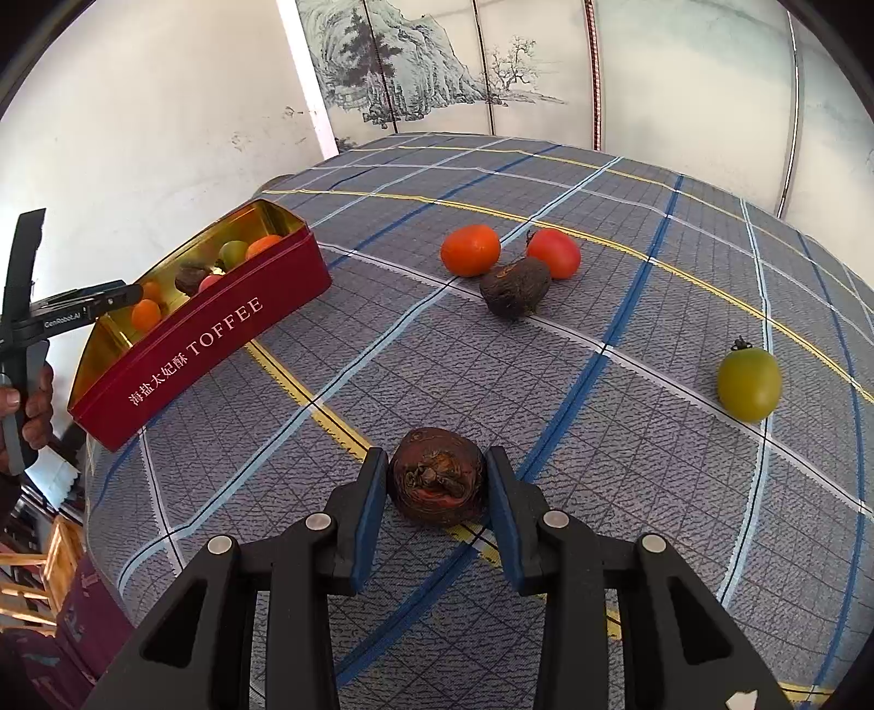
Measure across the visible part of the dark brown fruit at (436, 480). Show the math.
Physical size ≈ 3.5 cm
Endpoints: (436, 427), (436, 526)
Size in pixels = 526 − 427 = 99 px
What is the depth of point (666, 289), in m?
0.178
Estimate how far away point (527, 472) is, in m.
0.123
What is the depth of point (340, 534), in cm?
7.5
